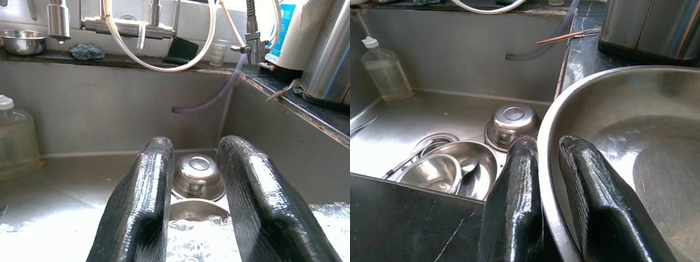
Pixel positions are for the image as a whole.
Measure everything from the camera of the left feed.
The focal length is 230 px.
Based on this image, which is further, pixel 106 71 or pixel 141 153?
pixel 106 71

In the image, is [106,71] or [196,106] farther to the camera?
[196,106]

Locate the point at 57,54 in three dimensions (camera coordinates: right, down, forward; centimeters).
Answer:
(-23.4, -15.2, 45.4)

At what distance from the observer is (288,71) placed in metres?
0.488

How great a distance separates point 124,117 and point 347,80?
439mm

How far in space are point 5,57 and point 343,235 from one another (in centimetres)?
53.9

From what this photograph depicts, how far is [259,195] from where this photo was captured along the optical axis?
6.0cm

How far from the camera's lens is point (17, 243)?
4.04 inches

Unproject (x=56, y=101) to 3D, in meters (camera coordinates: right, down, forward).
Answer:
(-0.249, -0.063, 0.479)

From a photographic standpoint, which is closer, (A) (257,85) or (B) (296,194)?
(B) (296,194)

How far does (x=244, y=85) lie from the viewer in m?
0.507

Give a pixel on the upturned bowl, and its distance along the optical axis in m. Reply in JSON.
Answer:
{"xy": [196, 174], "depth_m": 0.495}

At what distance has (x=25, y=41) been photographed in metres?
0.417

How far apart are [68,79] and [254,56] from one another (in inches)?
14.31

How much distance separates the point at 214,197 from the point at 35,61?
44.6 centimetres

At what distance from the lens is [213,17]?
517mm

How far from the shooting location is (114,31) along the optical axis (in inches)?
16.95

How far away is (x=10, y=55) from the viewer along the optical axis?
0.426m
